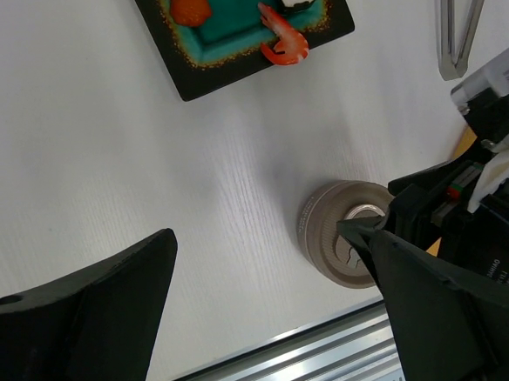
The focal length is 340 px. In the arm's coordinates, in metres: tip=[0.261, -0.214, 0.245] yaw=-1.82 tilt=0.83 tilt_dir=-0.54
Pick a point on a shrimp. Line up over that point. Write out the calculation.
Shrimp: at (283, 41)
Where the gripper would land: (214, 196)
Error right in the picture ~ 0.066 m
Error up in the picture ~ 0.162 m
Picture right, in the arm's axes = (cos(yaw), sin(yaw)) = (cos(-1.82), sin(-1.82)) = (-0.247, -0.969)
Picture up, in the arm's axes = (-sin(yaw), cos(yaw)) = (0.969, -0.247)
Move = error right * picture right + error up * picture up = 0.066 * (-0.247, -0.969) + 0.162 * (0.969, -0.247) = (0.141, -0.104) m
Goal = tip + move = (0.261, -0.214) + (0.141, -0.104) = (0.402, -0.318) m
Length of the move = sqrt(0.141**2 + (-0.104)**2) = 0.175 m
Lined up before moving (within 0.02 m)? 0.175 >= 0.02, so no
